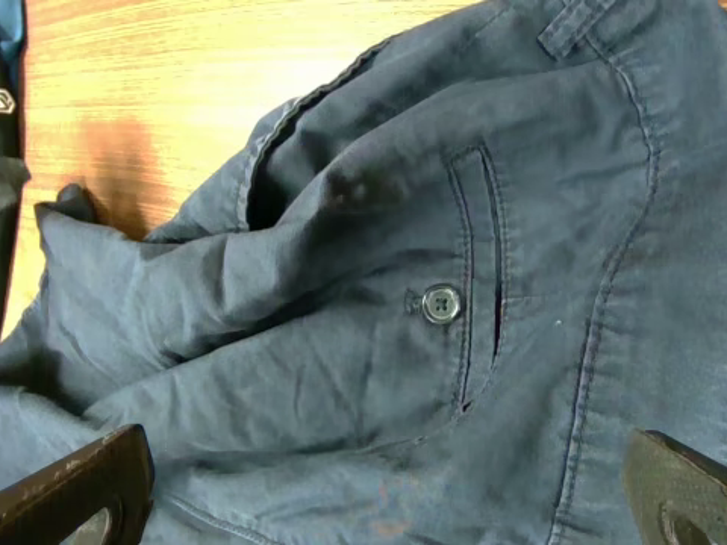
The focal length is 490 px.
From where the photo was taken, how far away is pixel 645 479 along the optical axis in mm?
85

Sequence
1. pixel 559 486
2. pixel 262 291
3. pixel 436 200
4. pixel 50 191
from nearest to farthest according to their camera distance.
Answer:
pixel 559 486 < pixel 436 200 < pixel 262 291 < pixel 50 191

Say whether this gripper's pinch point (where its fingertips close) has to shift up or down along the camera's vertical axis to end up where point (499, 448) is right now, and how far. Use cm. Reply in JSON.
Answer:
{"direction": "down", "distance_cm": 2.9}

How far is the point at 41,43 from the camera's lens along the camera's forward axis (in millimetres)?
436

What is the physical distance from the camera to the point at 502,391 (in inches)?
7.02

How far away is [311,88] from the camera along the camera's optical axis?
0.835ft

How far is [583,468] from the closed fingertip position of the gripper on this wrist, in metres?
0.099

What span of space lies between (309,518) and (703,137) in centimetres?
20.8

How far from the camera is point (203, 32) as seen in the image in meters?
0.309

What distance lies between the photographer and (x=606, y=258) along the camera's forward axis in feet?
0.537

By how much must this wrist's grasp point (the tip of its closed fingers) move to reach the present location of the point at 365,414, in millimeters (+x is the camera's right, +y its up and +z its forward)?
(-5, -25, 114)

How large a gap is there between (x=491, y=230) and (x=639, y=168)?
5.5 centimetres

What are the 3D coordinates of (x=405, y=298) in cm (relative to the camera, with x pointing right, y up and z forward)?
(1.8, -1.1, 20.6)

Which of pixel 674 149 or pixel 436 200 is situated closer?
pixel 674 149

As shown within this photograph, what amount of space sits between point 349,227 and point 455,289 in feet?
0.164

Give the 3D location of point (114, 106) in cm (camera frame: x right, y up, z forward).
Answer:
(-17.7, 11.9, 36.2)

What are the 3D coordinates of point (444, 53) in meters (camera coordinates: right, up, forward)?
(0.032, 0.086, 0.190)

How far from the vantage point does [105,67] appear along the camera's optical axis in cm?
37.4

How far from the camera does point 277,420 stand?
0.730 feet

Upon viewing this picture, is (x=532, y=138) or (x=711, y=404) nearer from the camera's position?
(x=711, y=404)

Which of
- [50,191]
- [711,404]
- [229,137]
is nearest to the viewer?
[711,404]

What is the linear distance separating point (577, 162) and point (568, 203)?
0.049ft

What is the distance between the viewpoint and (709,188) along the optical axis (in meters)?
0.147

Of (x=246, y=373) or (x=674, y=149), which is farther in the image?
(x=246, y=373)

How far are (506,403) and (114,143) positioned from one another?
0.324m

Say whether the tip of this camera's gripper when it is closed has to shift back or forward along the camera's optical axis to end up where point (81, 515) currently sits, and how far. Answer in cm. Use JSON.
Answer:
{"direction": "back", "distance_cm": 1.9}

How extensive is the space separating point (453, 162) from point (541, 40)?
55mm
